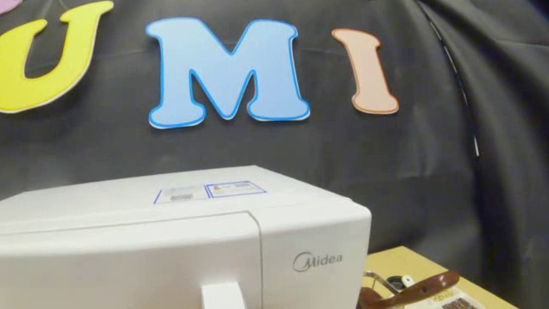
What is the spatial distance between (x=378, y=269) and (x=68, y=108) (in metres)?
0.808

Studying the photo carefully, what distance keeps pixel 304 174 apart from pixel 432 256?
567mm

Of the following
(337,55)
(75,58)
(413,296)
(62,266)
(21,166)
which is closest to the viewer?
(62,266)

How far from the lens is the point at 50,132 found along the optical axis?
1.370 ft

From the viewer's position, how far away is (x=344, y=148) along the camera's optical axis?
652 millimetres

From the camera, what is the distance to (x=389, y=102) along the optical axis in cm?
71.9

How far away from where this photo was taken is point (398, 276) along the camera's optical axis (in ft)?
1.516

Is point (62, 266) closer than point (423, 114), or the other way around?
point (62, 266)

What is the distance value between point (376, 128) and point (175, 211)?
64.1 centimetres

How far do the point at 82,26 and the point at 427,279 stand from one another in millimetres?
812

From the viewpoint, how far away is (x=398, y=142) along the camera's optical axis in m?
0.707

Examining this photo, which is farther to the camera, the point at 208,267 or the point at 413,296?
the point at 413,296

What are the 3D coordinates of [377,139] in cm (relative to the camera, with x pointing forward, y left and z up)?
(68.5, -27.7, 5.6)

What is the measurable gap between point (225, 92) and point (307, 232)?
0.486m

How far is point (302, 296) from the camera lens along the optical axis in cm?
14.9

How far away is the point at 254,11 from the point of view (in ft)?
2.001

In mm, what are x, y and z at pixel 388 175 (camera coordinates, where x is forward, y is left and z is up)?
(683, -314, -50)

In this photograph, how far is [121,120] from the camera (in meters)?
0.486

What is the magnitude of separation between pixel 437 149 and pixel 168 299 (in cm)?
86.9

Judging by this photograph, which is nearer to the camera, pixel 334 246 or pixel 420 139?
pixel 334 246

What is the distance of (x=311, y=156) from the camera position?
62.4cm

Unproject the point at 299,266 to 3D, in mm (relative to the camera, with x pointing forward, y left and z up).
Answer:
(148, -17, -76)

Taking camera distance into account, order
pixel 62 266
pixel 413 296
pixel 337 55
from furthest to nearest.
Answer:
pixel 337 55, pixel 413 296, pixel 62 266
